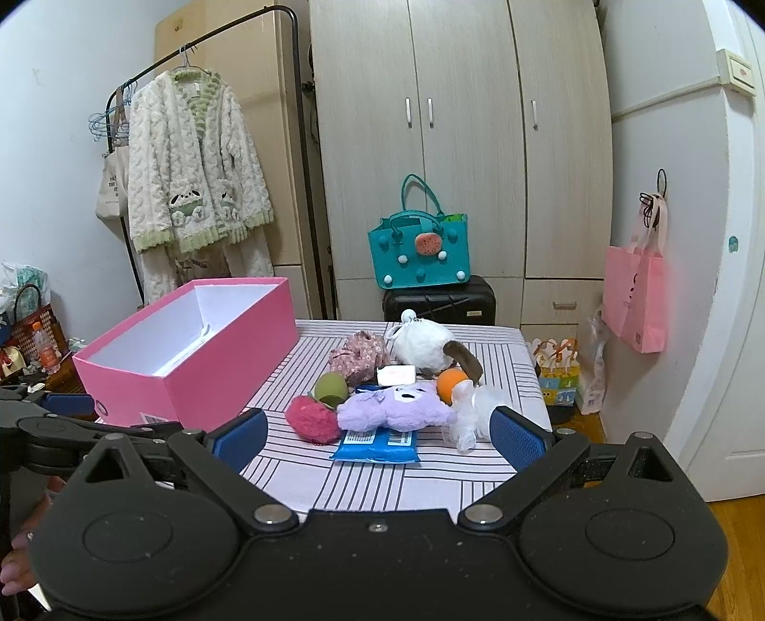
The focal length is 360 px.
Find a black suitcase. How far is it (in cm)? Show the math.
Pixel: (438, 300)
Edge pixels: (383, 296), (496, 301)
Apparent span = √((496 - 383)² + (301 - 296)²) = 113 px
Actual span ≈ 35.3 cm
Distance from the camera = focal length × actual span / apparent span = 360 × 35.3 / 113 = 112.5 cm
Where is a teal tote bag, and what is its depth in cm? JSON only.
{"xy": [420, 253], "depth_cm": 103.5}
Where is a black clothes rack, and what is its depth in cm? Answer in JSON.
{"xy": [296, 71], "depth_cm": 111.1}
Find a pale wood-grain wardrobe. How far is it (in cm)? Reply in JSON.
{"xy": [459, 143], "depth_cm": 104.1}
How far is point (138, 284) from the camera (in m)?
1.418
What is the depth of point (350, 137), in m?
1.083
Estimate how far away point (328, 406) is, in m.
0.359
